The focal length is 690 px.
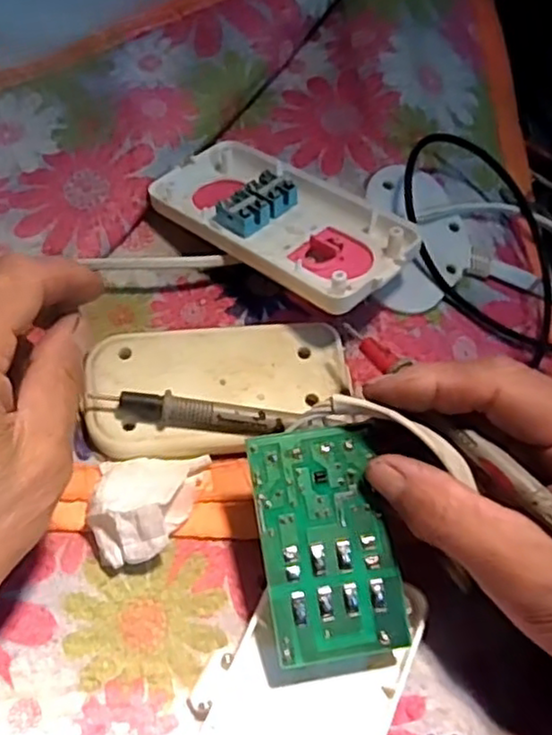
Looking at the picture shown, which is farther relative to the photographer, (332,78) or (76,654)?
(332,78)

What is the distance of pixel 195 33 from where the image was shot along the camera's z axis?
15.14 inches

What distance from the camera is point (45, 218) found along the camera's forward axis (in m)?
0.33

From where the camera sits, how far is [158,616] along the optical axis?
0.27 m

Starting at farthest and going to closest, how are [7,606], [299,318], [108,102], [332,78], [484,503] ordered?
[332,78], [108,102], [299,318], [7,606], [484,503]

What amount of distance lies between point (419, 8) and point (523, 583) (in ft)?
1.09

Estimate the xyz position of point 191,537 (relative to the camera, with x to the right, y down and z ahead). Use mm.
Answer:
(-36, 72, 285)

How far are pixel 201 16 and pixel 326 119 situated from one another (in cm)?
9.0

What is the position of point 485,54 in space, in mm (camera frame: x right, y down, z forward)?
(120, -182, 433)

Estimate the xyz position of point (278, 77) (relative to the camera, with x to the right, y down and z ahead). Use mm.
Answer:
(0, -165, 408)

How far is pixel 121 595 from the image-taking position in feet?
0.90

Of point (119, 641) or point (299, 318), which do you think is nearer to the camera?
point (119, 641)

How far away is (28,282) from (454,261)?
210 millimetres

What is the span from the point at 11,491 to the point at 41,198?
181 millimetres

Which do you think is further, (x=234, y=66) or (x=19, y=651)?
(x=234, y=66)

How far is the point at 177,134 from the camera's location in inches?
14.05

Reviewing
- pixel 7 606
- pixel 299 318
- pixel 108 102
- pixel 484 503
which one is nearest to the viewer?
pixel 484 503

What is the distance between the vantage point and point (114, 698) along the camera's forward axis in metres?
0.26

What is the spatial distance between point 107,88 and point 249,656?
0.964ft

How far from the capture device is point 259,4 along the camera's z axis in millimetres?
388

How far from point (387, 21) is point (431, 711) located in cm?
35.5

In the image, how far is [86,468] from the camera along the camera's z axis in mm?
285

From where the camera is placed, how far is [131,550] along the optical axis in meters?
0.27
